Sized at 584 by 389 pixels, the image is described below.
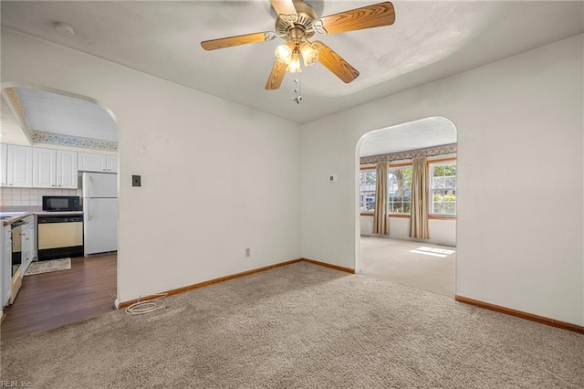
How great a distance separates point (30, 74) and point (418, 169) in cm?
732

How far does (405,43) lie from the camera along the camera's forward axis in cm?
219

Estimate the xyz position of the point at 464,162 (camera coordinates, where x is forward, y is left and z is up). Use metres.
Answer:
(2.72, -1.95, 0.37)

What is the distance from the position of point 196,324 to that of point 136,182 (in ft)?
5.34

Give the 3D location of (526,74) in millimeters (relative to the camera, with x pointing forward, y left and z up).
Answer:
(2352, -2300, 1175)

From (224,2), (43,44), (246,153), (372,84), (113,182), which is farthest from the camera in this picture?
(113,182)

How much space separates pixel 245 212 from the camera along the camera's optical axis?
365cm

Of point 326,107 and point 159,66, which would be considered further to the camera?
point 326,107

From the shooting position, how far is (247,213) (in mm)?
3672

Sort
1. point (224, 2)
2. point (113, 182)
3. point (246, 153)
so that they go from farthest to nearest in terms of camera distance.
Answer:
1. point (113, 182)
2. point (246, 153)
3. point (224, 2)

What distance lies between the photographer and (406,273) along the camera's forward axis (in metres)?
3.73

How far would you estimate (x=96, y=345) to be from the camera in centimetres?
188

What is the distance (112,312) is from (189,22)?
9.16 ft

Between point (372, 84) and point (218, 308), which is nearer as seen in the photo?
point (218, 308)

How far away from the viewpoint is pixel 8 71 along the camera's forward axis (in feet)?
6.59

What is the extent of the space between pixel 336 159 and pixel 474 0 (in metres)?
2.49

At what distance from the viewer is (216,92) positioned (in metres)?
3.20

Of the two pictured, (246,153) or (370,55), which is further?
(246,153)

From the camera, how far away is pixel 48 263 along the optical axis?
4.35m

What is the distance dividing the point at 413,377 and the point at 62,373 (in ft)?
7.50

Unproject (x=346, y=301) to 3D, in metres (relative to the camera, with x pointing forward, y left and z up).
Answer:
(2.70, -0.61, -1.21)

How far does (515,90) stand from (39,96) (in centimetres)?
569

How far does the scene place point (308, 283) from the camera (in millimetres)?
3287
